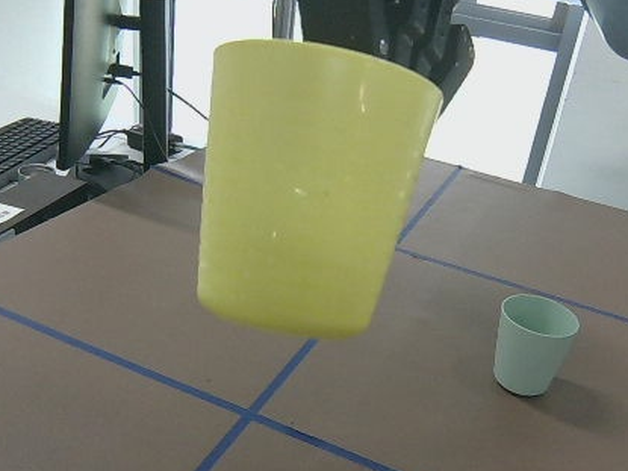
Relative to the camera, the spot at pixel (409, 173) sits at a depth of 214 mm.
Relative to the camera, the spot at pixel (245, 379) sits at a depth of 684 mm.
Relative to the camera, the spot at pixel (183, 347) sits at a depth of 720 mm.
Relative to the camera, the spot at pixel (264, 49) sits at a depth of 191 mm.
